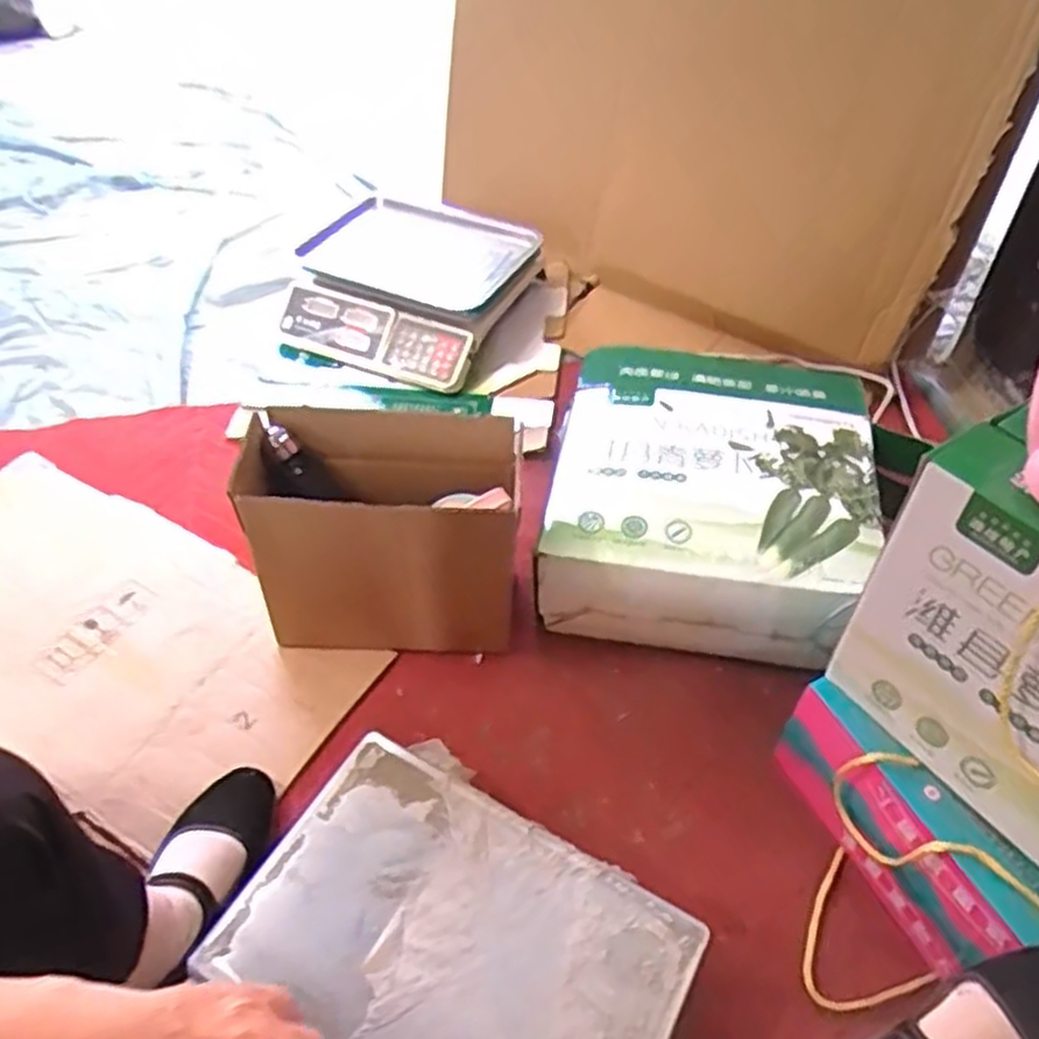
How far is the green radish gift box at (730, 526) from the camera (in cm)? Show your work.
Opposite edges: (539, 533), (884, 535)
Physical size across the view ~ 40.9 cm
Size in pixels = sqrt((884 - 539)**2 + (535 - 533)**2) = 345 px
Focal length ~ 830 px
Distance = focal length * physical size / size in pixels = 830 * 40.9 / 345 = 98.4 cm
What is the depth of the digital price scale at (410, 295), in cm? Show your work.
Opposite edges: (295, 248), (510, 308)
Physical size across the view ~ 36.0 cm
Size in pixels = sqrt((510 - 295)**2 + (308 - 248)**2) = 223 px
Distance = focal length * physical size / size in pixels = 830 * 36.0 / 223 = 134.0 cm
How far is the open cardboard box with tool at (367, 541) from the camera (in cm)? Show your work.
Opposite edges: (229, 500), (520, 500)
Physical size across the view ~ 31.0 cm
Size in pixels = 520 - 229 = 291 px
Distance = focal length * physical size / size in pixels = 830 * 31.0 / 291 = 88.4 cm
